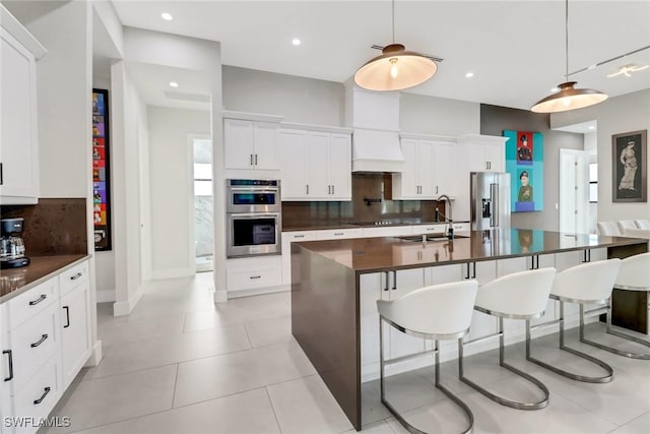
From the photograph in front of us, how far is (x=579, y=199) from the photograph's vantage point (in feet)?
25.3

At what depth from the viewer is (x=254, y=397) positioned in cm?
199

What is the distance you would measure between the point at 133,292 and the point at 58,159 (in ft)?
6.77

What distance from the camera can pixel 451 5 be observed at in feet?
10.4

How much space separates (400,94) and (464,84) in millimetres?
1075

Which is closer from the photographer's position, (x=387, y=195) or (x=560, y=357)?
(x=560, y=357)

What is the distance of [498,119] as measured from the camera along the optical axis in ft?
21.2

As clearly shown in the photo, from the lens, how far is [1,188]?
1849 mm

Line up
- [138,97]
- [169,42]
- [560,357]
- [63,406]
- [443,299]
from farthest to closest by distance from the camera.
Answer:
[138,97] → [169,42] → [560,357] → [63,406] → [443,299]

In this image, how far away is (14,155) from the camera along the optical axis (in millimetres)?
1969

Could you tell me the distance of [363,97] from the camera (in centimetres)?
494

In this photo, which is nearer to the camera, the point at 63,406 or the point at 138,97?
the point at 63,406

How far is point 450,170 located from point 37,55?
5682 mm

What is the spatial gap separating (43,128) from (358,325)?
2649mm

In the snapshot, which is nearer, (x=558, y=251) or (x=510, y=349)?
(x=558, y=251)

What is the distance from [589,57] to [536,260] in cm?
373

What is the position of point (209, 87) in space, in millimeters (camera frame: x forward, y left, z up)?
(4168, 1567, 1754)

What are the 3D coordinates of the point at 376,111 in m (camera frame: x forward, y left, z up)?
(5.04, -0.84, 1.74)

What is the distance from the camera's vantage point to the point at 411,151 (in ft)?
17.7

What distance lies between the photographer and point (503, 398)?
6.33ft

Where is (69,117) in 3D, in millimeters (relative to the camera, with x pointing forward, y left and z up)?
(2311, 1925, 750)

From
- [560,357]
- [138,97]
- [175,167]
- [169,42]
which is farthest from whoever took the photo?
[175,167]

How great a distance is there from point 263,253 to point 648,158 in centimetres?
700
